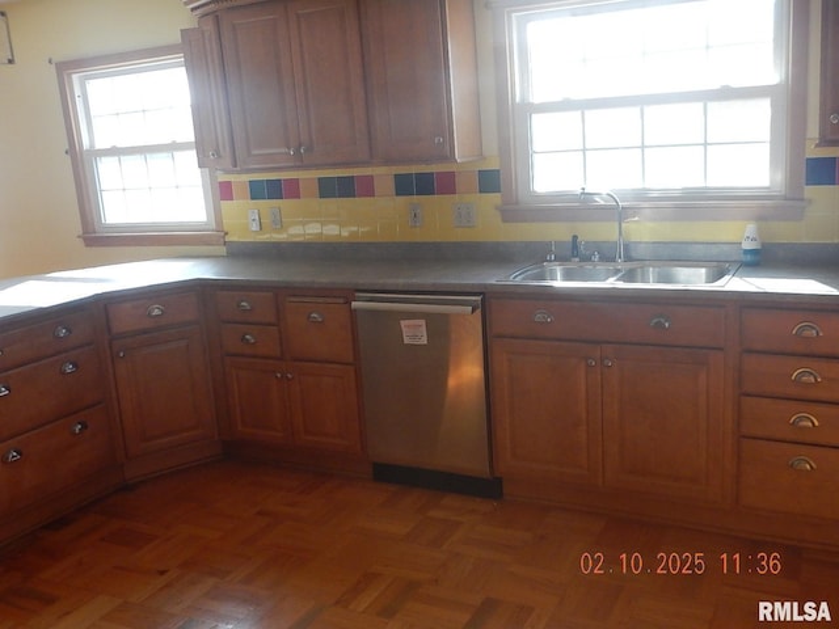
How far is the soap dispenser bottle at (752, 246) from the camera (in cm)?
294.1
